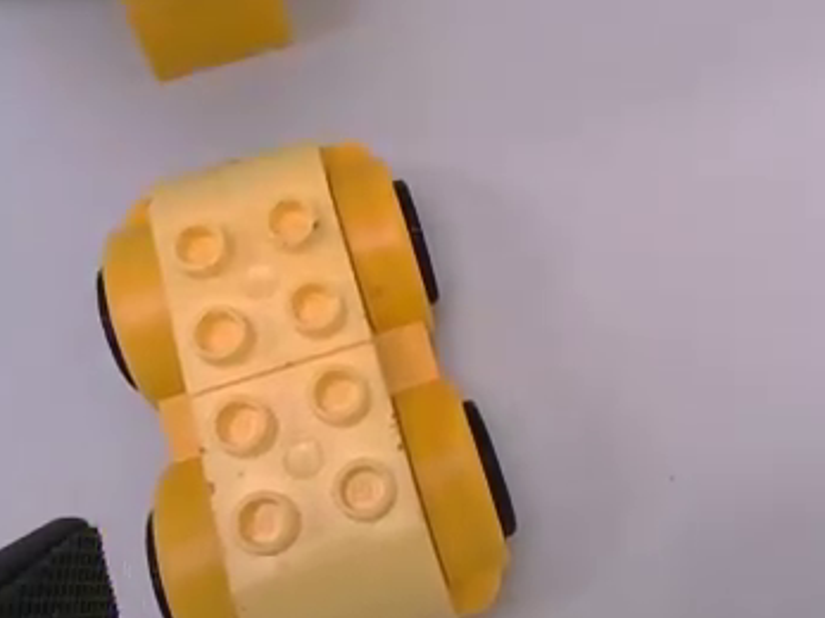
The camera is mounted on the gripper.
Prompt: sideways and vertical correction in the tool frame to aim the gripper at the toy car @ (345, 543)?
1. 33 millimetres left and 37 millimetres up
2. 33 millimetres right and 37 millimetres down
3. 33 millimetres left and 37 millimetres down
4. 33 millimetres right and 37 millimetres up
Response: 3

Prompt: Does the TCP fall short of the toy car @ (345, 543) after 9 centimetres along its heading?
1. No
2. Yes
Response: 1

